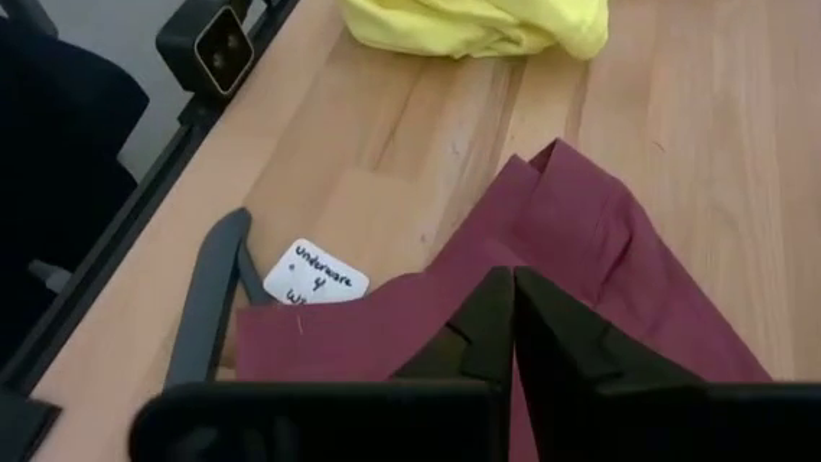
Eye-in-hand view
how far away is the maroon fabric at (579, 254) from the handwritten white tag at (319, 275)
146 mm
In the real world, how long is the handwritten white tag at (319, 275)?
45 mm
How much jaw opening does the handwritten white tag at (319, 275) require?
30 mm
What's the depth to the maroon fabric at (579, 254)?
264 mm
